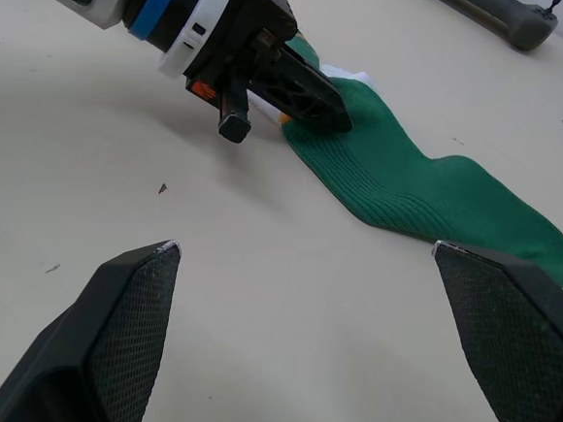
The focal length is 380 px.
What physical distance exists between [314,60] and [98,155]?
16.8 centimetres

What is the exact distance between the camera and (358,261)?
0.190 metres

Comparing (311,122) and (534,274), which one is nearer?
(534,274)

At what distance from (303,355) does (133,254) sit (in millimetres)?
92

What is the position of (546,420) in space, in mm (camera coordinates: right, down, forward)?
(43, 34, 62)

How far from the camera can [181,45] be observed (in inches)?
6.93

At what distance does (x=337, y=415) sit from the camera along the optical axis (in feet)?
0.453

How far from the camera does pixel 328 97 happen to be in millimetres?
225

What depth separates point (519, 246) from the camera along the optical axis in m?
0.210

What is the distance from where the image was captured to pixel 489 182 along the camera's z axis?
223mm

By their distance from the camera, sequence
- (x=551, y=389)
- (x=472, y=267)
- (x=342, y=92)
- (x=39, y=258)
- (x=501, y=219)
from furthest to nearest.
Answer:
(x=342, y=92)
(x=501, y=219)
(x=39, y=258)
(x=472, y=267)
(x=551, y=389)

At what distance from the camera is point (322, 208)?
207mm

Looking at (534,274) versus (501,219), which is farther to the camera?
(501,219)

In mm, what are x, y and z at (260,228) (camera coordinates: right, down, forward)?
(-10, 9, 187)

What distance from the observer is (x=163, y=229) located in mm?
172

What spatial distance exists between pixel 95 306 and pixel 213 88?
160 mm

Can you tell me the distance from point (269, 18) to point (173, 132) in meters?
0.079

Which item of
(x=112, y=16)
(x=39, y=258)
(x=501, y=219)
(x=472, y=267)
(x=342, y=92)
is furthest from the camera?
(x=342, y=92)

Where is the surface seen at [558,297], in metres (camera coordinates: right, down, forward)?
(0.048, 0.015, 0.066)

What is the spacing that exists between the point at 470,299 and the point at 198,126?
178mm

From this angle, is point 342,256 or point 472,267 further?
point 342,256

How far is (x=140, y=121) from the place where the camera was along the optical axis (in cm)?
21.1
